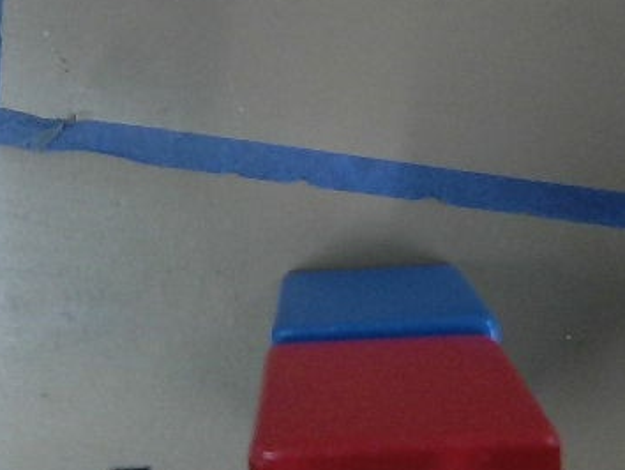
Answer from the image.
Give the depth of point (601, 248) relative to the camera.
22.3cm

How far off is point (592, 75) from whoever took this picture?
21.4cm

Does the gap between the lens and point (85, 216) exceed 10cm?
yes

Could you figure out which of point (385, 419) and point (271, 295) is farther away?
point (271, 295)

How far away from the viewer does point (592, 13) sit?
21.0cm

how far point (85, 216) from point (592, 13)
14.5cm

